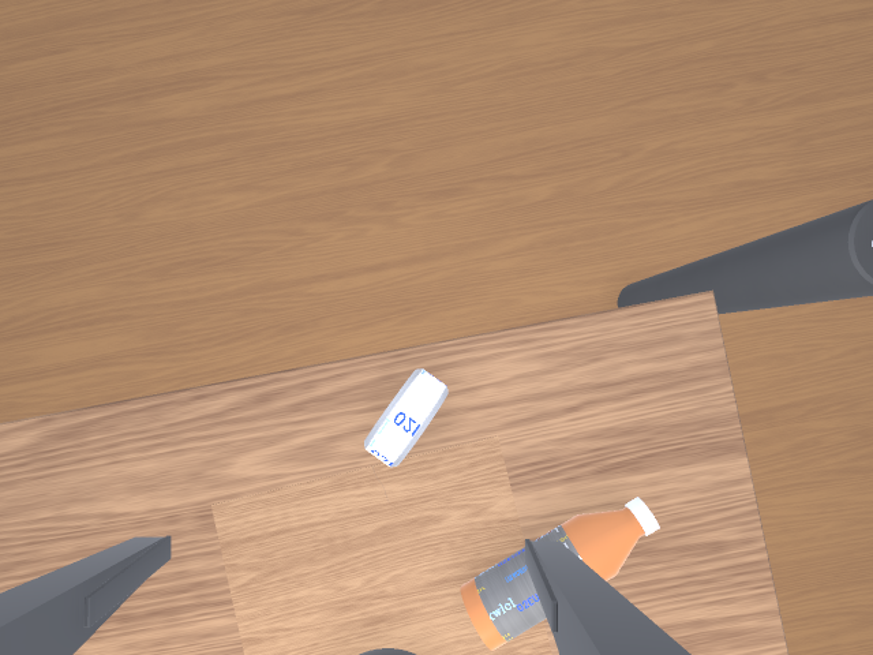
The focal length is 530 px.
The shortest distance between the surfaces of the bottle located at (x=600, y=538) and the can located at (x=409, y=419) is 12 cm.
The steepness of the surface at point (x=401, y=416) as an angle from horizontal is 6°.
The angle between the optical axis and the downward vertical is 3°.
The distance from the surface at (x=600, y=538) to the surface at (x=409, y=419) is 19 cm.
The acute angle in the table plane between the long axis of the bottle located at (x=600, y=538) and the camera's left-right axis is 32°.
